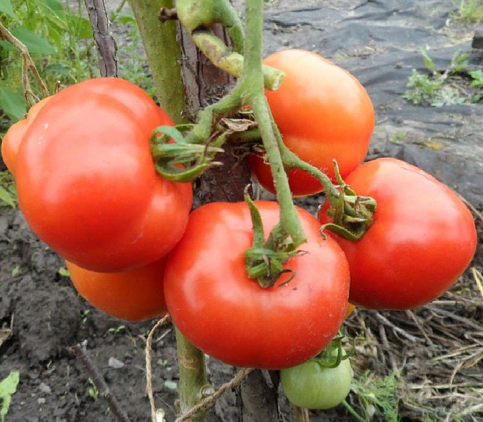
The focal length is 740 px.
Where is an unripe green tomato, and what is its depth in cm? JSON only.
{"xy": [316, 384], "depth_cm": 46.1}
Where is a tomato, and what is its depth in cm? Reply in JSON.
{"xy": [100, 177], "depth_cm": 28.7}
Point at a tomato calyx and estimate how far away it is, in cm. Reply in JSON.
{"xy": [267, 251], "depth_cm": 29.7}
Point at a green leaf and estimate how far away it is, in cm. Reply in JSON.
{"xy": [32, 41], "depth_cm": 67.2}
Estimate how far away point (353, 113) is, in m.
0.348
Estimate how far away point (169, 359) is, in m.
0.682
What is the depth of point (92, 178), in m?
0.287
